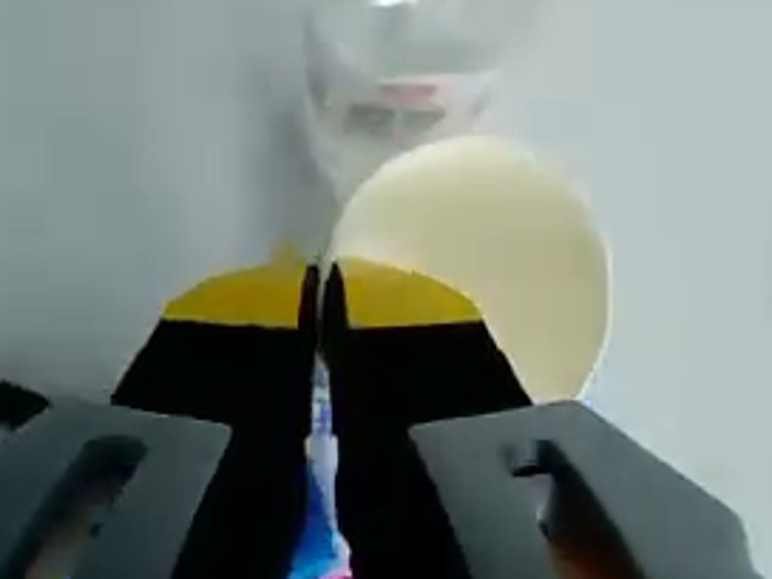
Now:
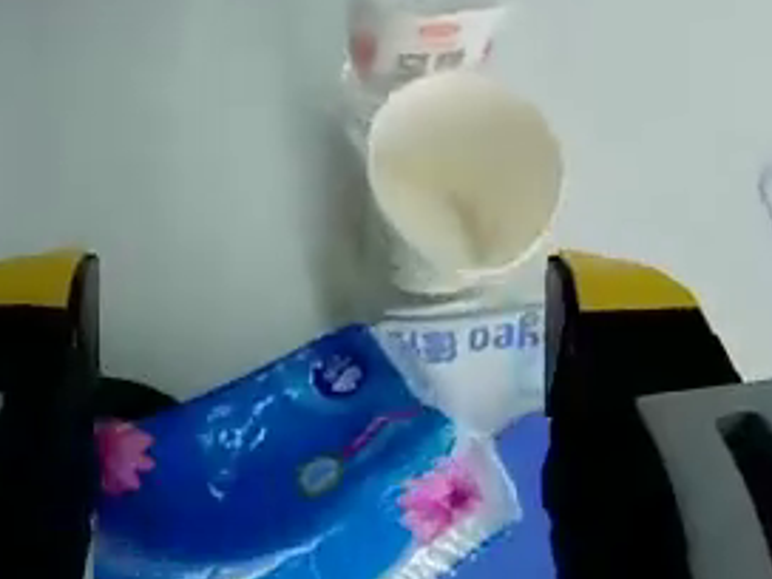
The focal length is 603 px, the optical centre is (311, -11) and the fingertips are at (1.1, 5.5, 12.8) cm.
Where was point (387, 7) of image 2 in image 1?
[343, 57]
